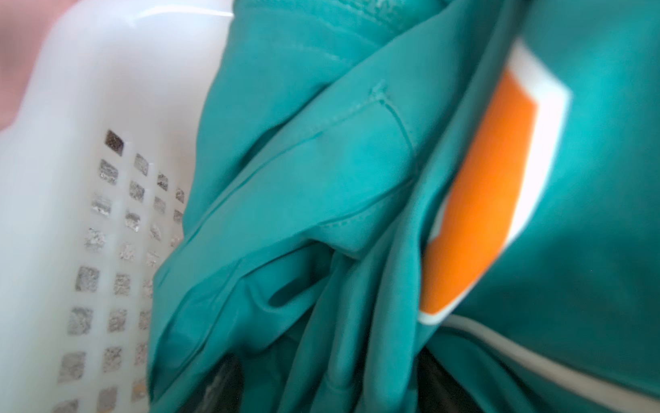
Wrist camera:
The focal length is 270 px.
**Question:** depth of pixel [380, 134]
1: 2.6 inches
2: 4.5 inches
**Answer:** 1: 2.6 inches

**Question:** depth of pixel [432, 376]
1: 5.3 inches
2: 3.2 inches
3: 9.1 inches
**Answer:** 2: 3.2 inches

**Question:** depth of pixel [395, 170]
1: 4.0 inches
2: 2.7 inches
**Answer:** 2: 2.7 inches

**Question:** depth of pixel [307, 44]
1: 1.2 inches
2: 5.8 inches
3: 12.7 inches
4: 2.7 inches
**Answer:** 4: 2.7 inches

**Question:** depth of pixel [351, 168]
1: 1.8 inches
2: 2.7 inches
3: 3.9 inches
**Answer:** 2: 2.7 inches

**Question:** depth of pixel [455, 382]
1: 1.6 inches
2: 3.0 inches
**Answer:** 2: 3.0 inches

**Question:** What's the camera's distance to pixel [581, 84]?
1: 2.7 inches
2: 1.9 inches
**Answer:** 2: 1.9 inches

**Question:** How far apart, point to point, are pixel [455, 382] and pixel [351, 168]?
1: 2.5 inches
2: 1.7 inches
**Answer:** 1: 2.5 inches

